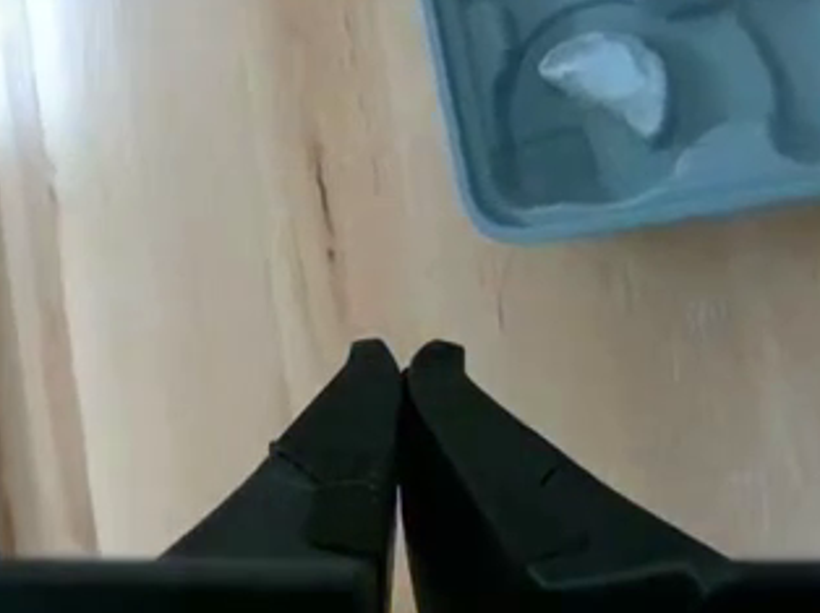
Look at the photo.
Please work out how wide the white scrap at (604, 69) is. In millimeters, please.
16 mm or so.
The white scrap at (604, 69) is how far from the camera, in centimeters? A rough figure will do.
The depth is 18 cm.
